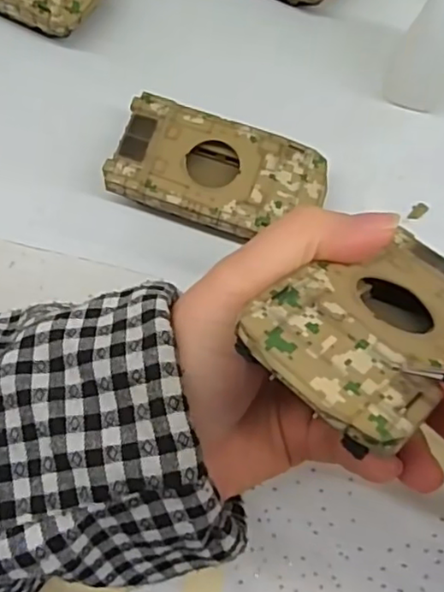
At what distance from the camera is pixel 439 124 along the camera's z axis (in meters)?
0.322

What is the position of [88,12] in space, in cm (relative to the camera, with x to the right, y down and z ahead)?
(-7.0, -14.7, 30.5)

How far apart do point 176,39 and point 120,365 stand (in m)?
0.221

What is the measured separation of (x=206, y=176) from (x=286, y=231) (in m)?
0.106

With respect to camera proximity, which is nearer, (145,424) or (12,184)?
(145,424)

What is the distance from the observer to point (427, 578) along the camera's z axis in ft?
0.858

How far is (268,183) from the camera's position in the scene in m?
0.279

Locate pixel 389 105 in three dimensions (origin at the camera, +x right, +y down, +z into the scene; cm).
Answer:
(8.4, -9.9, 32.3)

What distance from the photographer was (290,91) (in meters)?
0.323

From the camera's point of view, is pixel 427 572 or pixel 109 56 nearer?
pixel 427 572

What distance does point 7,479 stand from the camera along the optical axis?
0.168 meters

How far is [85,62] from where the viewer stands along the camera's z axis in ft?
1.026

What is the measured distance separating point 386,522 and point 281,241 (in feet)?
0.487

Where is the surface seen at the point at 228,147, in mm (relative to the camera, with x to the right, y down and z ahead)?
(2, -69, 283)

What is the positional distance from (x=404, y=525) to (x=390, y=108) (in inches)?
7.90

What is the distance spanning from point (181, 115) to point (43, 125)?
7.6 centimetres

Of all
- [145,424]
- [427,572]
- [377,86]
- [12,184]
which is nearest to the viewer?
[145,424]

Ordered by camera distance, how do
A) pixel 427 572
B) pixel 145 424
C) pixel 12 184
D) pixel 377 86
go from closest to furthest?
pixel 145 424 → pixel 427 572 → pixel 12 184 → pixel 377 86

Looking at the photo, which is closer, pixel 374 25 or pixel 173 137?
pixel 173 137

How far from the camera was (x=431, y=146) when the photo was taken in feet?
1.044

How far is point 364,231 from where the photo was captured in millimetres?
188

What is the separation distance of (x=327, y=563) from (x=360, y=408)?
139 millimetres

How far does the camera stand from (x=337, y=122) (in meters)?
0.319
